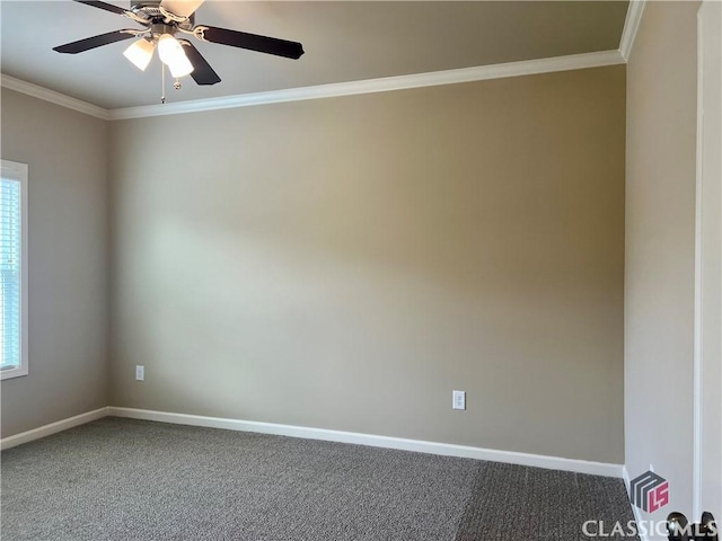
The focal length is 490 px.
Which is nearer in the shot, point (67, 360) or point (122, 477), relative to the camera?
point (122, 477)

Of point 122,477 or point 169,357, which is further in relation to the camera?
point 169,357

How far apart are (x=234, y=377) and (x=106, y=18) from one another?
255 centimetres

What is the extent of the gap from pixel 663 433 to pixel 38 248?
13.2 feet

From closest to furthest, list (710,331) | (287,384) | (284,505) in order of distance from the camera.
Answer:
(710,331)
(284,505)
(287,384)

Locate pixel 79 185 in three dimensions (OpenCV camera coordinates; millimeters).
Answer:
(-2275, -688, 3951)

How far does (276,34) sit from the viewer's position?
9.04 feet

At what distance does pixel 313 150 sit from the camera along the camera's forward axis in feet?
11.9

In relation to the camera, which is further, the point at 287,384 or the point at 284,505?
the point at 287,384

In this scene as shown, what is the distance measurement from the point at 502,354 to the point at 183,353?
2.52 m

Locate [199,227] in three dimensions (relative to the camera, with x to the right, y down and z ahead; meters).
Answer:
(-1.30, -0.35, 3.94)

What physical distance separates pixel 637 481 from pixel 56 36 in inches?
154

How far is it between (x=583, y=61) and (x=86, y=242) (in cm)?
391

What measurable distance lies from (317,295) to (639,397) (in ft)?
6.98

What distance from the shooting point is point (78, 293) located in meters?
3.96

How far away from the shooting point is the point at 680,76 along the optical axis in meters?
1.57

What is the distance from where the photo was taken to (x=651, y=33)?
2.11 metres

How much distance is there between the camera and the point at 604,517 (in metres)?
2.50

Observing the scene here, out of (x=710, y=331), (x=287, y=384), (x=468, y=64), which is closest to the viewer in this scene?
(x=710, y=331)

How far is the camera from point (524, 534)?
236cm

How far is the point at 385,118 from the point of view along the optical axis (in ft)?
11.3

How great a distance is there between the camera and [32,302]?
359 centimetres

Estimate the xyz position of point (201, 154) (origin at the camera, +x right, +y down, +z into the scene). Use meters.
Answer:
(-1.28, -0.93, 3.93)
